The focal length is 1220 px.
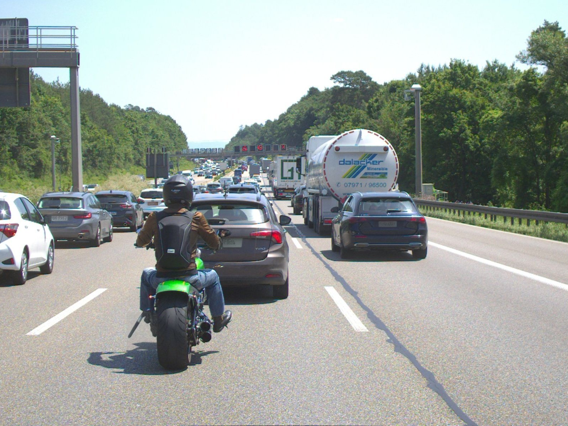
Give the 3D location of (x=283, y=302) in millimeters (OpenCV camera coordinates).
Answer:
(-13, 1211, 16530)

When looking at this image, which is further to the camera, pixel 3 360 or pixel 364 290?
pixel 364 290

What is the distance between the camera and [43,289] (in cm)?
1883

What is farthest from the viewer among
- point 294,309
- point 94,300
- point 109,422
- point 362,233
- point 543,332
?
point 362,233

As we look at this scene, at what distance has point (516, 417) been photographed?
329 inches

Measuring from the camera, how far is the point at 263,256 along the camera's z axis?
1606cm

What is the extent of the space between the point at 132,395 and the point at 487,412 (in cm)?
264

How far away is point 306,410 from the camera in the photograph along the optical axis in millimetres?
8629

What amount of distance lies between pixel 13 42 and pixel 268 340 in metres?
43.9

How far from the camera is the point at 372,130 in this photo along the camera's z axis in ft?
124

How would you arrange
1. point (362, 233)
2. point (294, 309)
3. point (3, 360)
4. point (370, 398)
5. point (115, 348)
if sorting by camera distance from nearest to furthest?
point (370, 398), point (3, 360), point (115, 348), point (294, 309), point (362, 233)

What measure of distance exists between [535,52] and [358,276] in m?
60.0

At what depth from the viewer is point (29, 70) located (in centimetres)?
5512

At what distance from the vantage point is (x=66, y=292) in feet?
59.7

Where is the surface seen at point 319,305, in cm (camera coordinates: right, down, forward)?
(47, 122, 1618)

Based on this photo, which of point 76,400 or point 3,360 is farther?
point 3,360

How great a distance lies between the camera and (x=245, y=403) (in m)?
8.85

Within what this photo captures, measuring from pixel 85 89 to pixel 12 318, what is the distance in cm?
4069

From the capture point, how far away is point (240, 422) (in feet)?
26.5

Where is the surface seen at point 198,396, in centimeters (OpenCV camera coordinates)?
(-64, 135, 906)

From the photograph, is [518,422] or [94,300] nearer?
[518,422]

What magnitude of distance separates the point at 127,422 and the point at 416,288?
11.5 meters

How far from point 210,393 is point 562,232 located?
1171 inches
